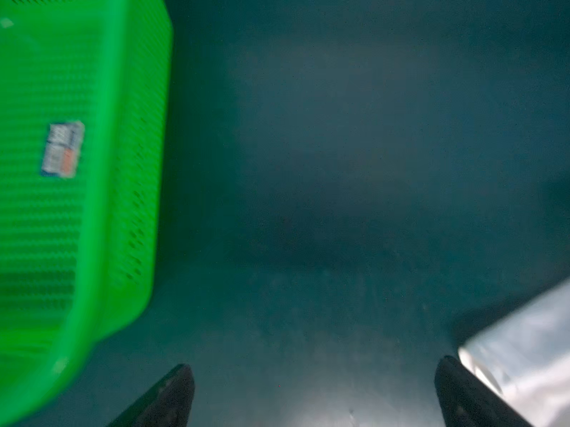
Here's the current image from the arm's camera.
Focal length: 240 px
What lateral correction lines the TCP up with the label sticker located at (66, 134)? left by 239mm
In order to align with the bright green perforated basket located at (71, 61), should the arm translate left or right? left
Is the label sticker located at (66, 134) beyond where the jaws end up after a 500mm advance along their pointing direction? no
Would the hand remain short of the bright green perforated basket located at (71, 61) following a 100mm forward move along its axis? yes
In the wrist cam, what up/down offset separates the end effector's pointing axis from the bright green perforated basket located at (71, 61)? up by 119mm
